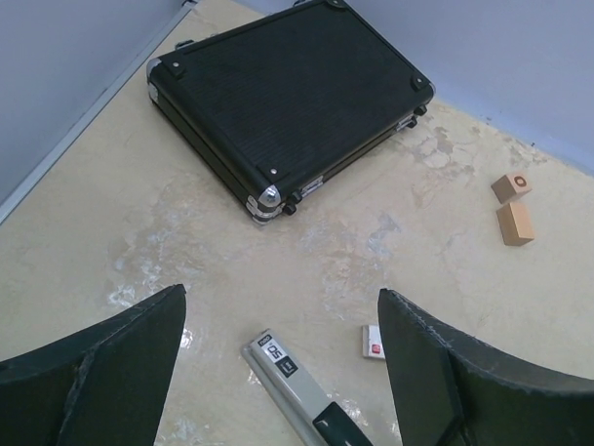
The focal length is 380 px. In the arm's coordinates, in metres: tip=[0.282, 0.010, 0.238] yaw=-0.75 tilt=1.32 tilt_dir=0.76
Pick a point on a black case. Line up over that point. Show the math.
Black case: at (284, 98)
Going straight down, the gripper lands at: (232, 370)
Error right in the picture ≈ 0.027 m
Error up in the picture ≈ 0.271 m
Picture right, in the arm's axes = (cos(yaw), sin(yaw)) = (cos(-0.75), sin(-0.75)) = (0.732, -0.682)
Picture up, in the arm's axes = (-sin(yaw), cos(yaw)) = (0.682, 0.732)
Move = error right * picture right + error up * picture up = 0.027 * (0.732, -0.682) + 0.271 * (0.682, 0.732) = (0.205, 0.180) m
Target = tip + move = (0.282, 0.010) + (0.205, 0.180) = (0.487, 0.190) m
Distance to move = sqrt(0.205^2 + 0.180^2) = 0.273 m
Lined up to begin with (within 0.02 m)? 0.273 >= 0.02, so no
